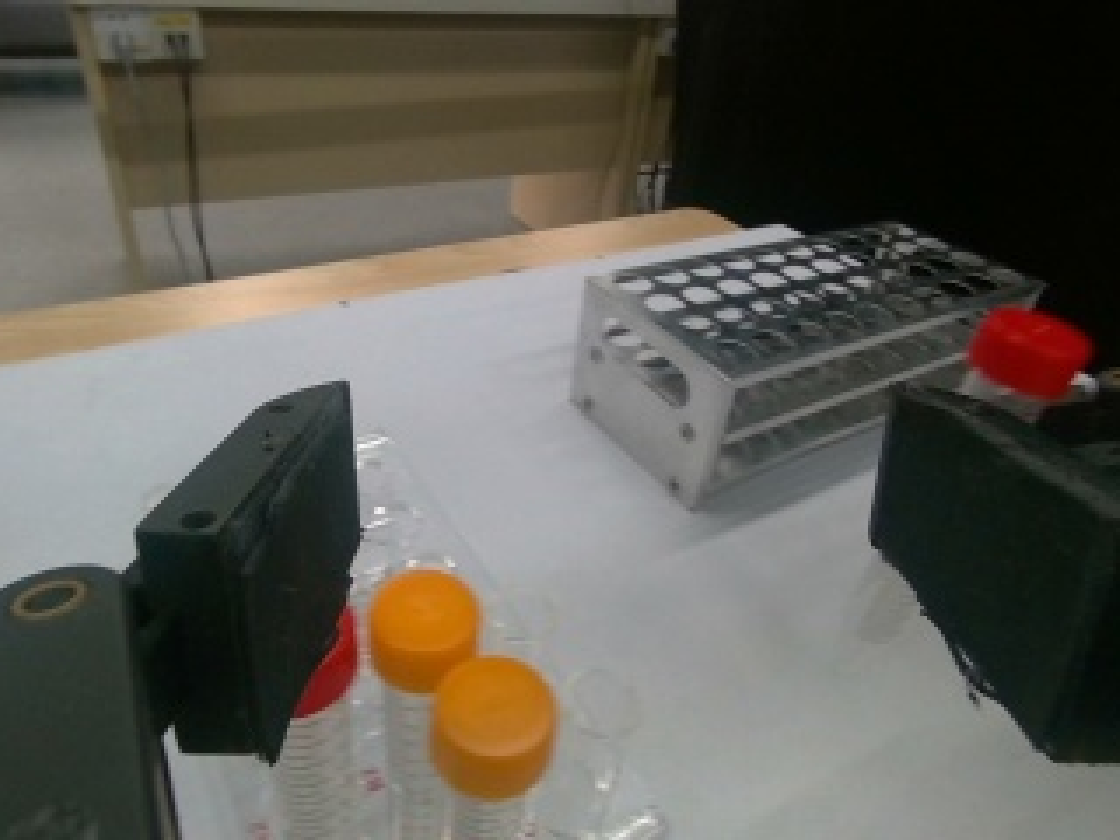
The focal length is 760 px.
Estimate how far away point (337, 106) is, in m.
1.524
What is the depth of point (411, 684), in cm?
13.4
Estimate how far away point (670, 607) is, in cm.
30.3
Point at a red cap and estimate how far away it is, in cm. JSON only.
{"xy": [1030, 351], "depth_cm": 15.7}
